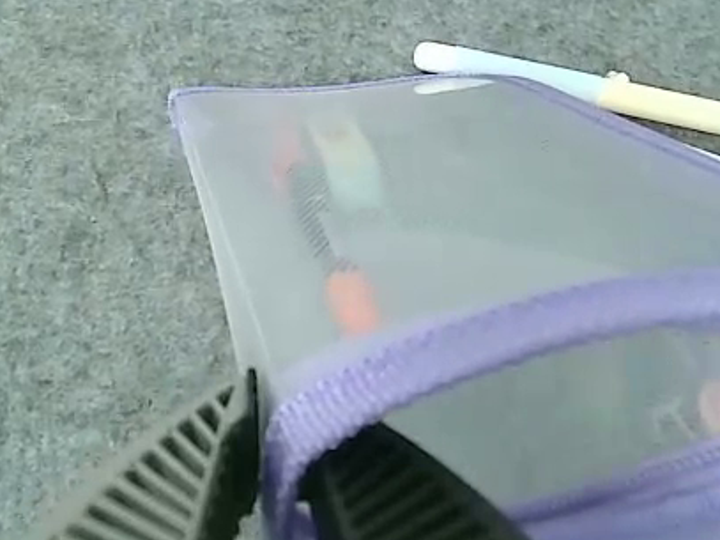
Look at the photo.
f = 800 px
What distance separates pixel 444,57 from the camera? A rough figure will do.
12 inches.
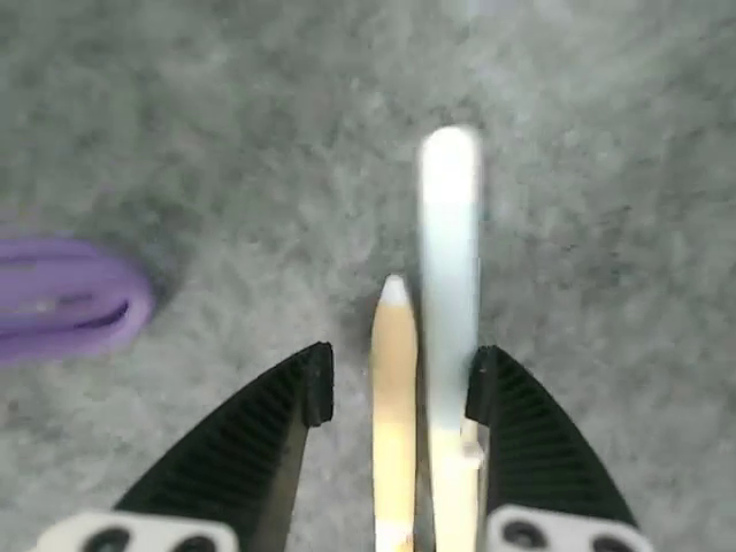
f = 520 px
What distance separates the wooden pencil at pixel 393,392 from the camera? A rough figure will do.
5 inches.
